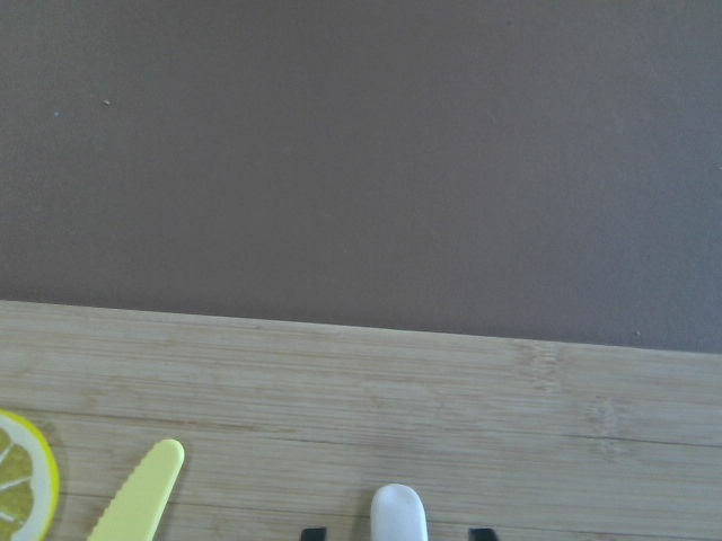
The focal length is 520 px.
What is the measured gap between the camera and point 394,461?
7.03 inches

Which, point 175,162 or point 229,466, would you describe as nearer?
point 229,466

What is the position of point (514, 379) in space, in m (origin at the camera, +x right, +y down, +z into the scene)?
(0.056, 0.038, 0.191)

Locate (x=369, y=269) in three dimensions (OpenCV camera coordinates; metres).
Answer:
(0.003, -0.002, 0.216)

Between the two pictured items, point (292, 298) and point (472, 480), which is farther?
point (292, 298)

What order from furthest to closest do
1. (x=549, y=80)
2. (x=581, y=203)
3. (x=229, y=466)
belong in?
(x=549, y=80) > (x=581, y=203) > (x=229, y=466)

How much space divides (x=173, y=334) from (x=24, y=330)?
2.06 inches

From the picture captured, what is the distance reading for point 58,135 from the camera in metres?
0.230

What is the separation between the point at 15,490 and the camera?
0.541 ft

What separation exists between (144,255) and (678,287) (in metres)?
0.222

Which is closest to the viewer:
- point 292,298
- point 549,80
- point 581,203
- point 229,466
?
point 229,466

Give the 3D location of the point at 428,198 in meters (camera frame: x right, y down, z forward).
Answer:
(0.029, -0.033, 0.229)

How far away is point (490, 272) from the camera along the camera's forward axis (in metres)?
0.219

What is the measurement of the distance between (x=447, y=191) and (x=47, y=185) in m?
0.171

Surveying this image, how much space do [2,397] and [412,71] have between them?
0.215m

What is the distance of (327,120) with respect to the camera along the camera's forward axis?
240 mm

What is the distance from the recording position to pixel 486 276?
0.218m

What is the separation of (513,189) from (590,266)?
46 millimetres

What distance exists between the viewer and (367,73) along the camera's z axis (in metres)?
0.250

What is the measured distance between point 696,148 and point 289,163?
19.0 centimetres

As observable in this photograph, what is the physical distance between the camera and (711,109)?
25.4cm

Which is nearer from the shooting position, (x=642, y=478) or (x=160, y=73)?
(x=642, y=478)

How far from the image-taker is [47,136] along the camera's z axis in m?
0.230
